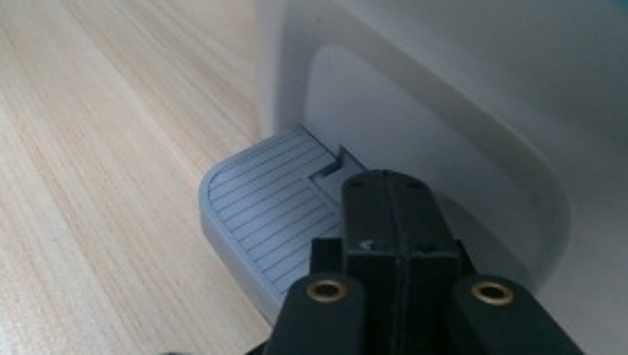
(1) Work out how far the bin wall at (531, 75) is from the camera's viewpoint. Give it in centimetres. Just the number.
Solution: 6.9
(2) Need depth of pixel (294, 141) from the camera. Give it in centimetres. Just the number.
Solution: 13.5
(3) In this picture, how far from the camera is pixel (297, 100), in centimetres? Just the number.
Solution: 13.0
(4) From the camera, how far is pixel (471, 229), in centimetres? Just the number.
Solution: 8.7
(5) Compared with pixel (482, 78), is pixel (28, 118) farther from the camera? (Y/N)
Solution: Y
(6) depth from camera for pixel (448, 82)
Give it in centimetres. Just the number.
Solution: 8.3
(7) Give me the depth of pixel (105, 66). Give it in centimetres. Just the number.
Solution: 18.3
